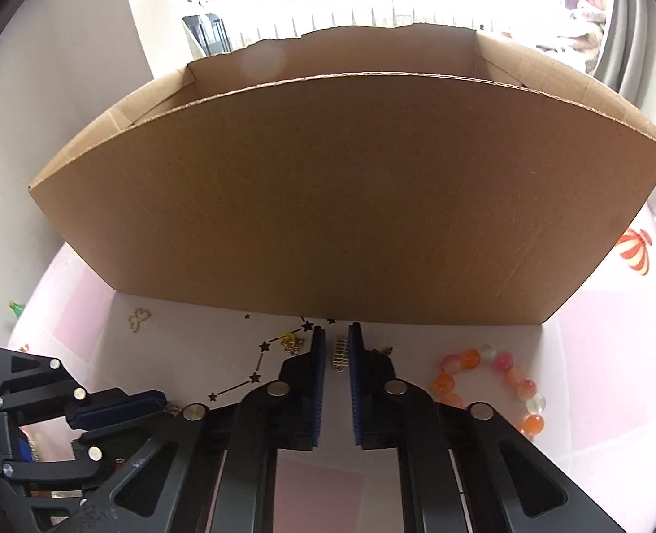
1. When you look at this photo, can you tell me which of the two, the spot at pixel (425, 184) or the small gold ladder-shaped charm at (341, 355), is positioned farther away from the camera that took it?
the small gold ladder-shaped charm at (341, 355)
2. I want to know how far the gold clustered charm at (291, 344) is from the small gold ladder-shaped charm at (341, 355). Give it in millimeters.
26 millimeters
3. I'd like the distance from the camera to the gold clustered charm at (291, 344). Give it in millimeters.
129 millimeters
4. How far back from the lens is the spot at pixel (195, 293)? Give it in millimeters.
141 millimeters
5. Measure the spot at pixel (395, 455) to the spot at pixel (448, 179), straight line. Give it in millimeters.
103 millimeters
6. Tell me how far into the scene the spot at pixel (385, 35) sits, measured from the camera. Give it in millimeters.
161 millimeters
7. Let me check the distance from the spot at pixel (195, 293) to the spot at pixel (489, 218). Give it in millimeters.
144 millimeters
